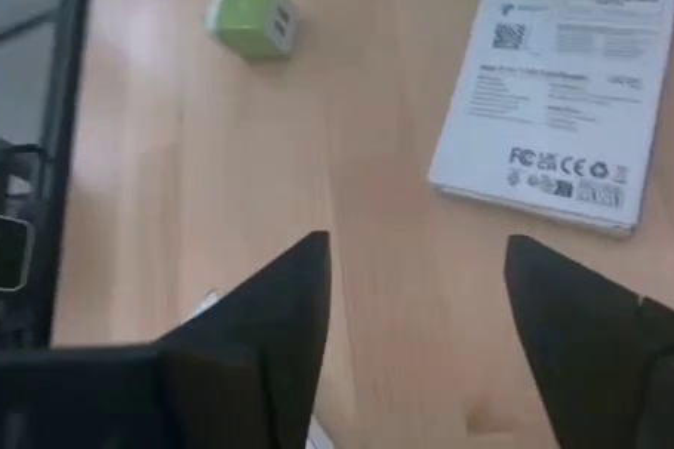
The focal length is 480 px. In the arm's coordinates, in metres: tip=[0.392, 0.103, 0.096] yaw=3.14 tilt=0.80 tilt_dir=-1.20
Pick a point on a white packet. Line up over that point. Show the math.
White packet: at (559, 92)
Spot straight below the gripper: (492, 309)
Error right in the image ≈ 0.037 m
Error up in the image ≈ 0.084 m
Image right, in the arm's axes = (cos(yaw), sin(yaw)) = (cos(3.14), sin(3.14)) = (-1.000, 0.002)
Image up, in the arm's axes = (-sin(yaw), cos(yaw)) = (-0.002, -1.000)
Move = error right × image right + error up × image up = 0.037 × (-1.000, 0.002) + 0.084 × (-0.002, -1.000) = (-0.037, -0.084) m
New position = tip + move = (0.392, 0.103) + (-0.037, -0.084) = (0.355, 0.019) m
Distance to move = √((-0.037)² + (-0.084)²) = 0.092 m
Lined up before the move (within 0.02 m)? 0.092 ≥ 0.02, so no
